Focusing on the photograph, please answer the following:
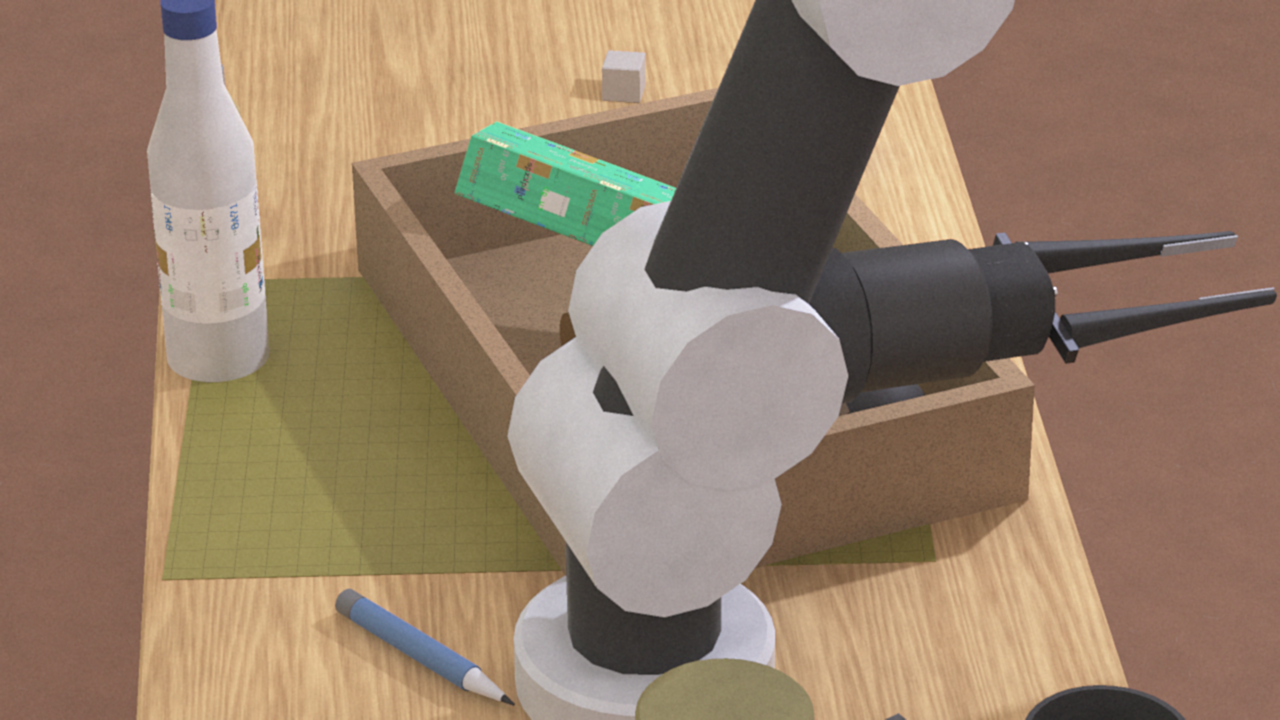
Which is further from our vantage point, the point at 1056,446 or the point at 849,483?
the point at 1056,446

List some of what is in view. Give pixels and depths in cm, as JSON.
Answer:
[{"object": "bottle", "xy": [205, 209], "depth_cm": 204.0}, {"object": "marker", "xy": [417, 645], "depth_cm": 186.5}]

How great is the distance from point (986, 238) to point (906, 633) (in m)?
1.791

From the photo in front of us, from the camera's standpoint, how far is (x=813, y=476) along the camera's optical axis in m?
1.924

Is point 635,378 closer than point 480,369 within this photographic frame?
Yes

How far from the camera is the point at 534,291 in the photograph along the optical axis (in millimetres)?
2179

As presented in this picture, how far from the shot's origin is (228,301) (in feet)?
6.809

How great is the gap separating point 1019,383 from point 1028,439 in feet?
0.116

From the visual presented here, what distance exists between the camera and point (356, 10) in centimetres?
250.4

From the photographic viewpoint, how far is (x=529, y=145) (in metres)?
2.101

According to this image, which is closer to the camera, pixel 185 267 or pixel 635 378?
pixel 635 378

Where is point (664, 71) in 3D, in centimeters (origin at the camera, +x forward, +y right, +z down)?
(242.3, 1.6, -19.3)

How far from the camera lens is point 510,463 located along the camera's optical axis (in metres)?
1.988

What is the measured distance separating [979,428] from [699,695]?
34.9 cm

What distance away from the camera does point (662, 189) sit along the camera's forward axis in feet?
6.879

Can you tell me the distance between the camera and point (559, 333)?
7.015ft

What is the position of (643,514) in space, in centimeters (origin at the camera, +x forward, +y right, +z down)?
(172.8, 0.2, 7.4)

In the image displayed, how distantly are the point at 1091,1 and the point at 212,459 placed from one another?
88.14 inches
